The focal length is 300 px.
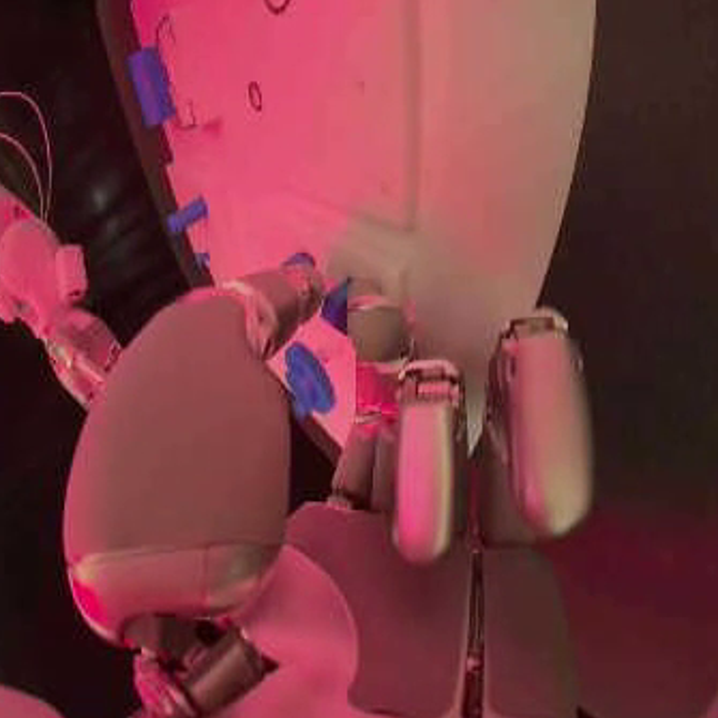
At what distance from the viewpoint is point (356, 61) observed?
79 millimetres

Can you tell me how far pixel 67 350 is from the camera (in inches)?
7.44

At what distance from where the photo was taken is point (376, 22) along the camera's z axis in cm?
6.8

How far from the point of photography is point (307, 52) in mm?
87

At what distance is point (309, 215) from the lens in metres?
0.144

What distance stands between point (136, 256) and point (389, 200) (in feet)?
3.600

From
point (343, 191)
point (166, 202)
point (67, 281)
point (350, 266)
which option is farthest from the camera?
point (166, 202)

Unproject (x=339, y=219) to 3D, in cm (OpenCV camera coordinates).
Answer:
(-0.8, -5.2, 13.1)

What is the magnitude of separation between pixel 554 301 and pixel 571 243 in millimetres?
17

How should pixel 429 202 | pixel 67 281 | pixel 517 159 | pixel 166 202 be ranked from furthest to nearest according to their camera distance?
pixel 166 202 > pixel 67 281 > pixel 429 202 > pixel 517 159

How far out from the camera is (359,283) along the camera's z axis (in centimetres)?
14.1

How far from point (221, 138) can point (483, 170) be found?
0.179 m

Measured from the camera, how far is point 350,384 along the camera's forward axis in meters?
0.214

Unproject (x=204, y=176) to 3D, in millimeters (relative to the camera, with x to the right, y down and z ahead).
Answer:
(-135, -131, 215)

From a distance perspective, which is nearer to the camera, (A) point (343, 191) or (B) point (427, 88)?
(B) point (427, 88)

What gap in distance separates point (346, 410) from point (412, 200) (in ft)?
0.562

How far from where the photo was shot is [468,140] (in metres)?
0.075

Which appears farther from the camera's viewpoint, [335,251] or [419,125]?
[335,251]

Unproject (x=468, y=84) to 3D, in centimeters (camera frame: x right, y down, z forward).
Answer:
(3.3, -6.1, 6.6)

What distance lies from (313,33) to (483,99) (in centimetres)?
6.6

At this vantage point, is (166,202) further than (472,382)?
Yes

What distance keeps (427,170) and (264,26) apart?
0.091 m

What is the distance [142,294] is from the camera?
90.1 cm
